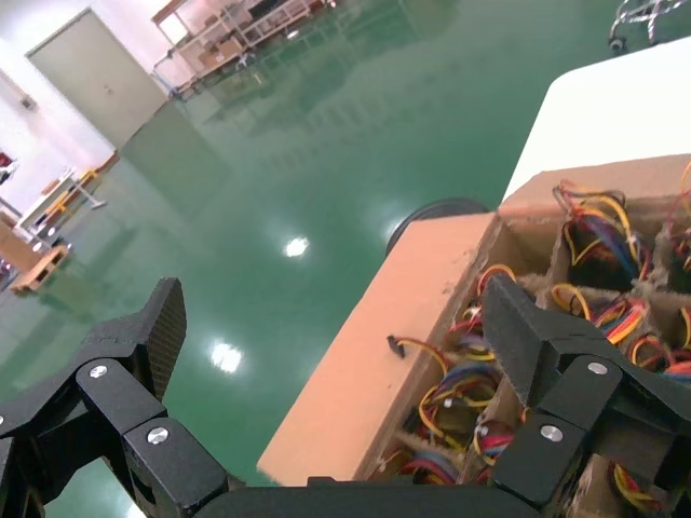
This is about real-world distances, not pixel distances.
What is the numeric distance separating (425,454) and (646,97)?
97.4cm

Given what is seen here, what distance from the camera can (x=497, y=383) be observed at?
0.428m

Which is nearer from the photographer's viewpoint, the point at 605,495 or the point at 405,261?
the point at 605,495

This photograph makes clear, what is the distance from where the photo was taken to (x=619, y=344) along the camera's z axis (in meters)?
0.364

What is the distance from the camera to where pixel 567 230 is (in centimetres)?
49.2

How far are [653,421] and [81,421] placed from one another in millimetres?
120

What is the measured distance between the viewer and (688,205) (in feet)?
1.412

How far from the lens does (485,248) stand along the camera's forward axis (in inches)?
21.17

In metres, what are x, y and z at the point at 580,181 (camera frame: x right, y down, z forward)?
(0.244, -0.081, 0.516)

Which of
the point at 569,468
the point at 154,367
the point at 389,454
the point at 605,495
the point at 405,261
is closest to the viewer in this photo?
the point at 569,468

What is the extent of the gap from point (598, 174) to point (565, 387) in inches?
18.93

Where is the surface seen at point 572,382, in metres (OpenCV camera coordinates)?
(0.048, 0.026, 0.103)

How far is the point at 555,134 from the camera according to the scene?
1.087m

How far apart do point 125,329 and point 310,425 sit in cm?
40.7

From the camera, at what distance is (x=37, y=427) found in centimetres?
9.0

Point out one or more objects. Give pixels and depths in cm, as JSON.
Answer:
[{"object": "white tabletop", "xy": [642, 97], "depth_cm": 104.0}]

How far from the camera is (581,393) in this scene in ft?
0.328

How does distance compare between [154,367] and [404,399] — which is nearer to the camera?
[154,367]
